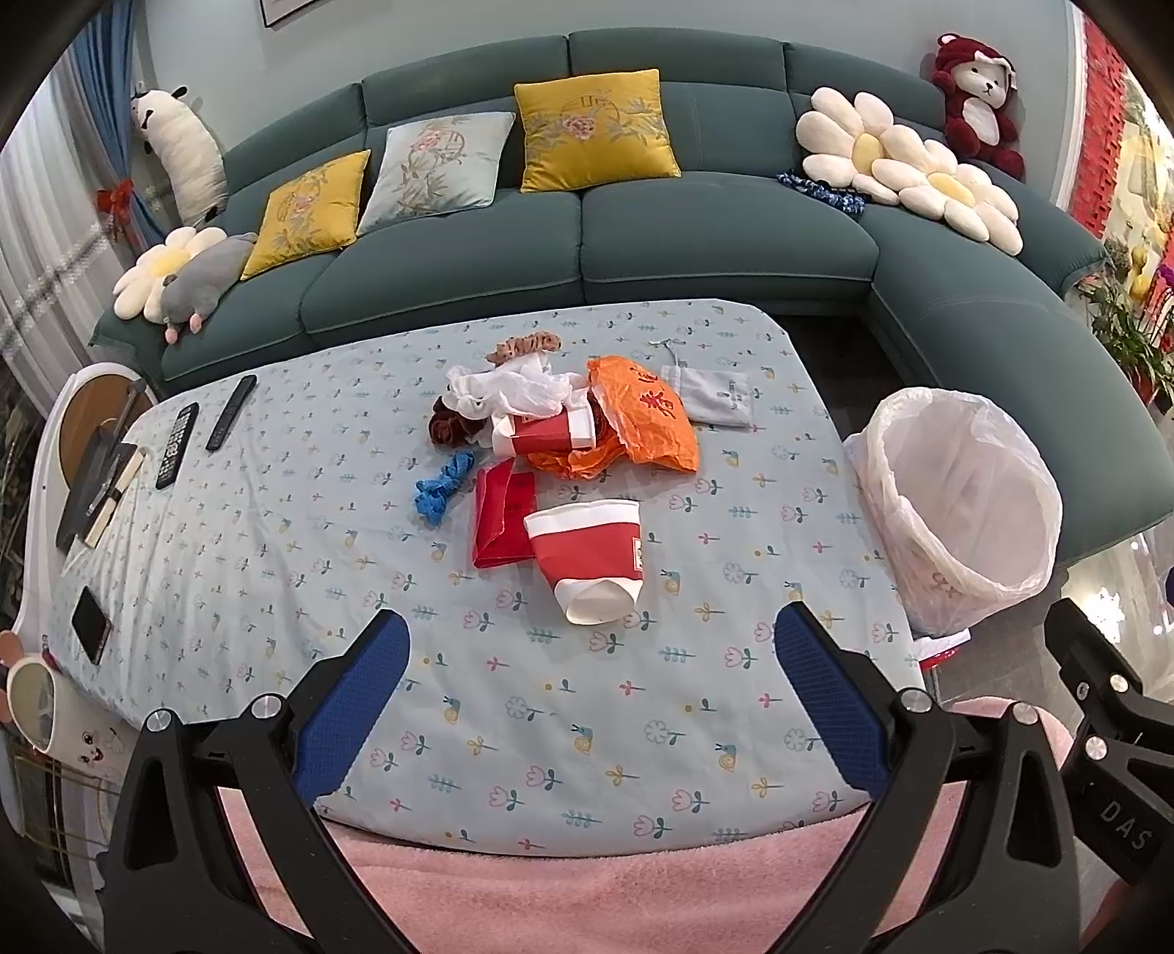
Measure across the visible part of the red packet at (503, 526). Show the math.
Actual size ≈ 9.1 cm
Opposite edges: (502, 565), (507, 459)
Size in pixels = √((507 − 502)² + (565 − 459)²) = 106 px
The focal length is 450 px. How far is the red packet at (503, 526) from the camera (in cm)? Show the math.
Distance from the camera = focal length × actual size ÷ size in pixels = 450 × 9.1 ÷ 106 = 38.6 cm
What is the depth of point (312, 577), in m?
0.360
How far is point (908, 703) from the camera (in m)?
0.061
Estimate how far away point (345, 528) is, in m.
0.392
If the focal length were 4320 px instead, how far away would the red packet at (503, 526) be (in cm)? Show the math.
Distance from the camera = focal length × actual size ÷ size in pixels = 4320 × 9.1 ÷ 106 = 370.9 cm
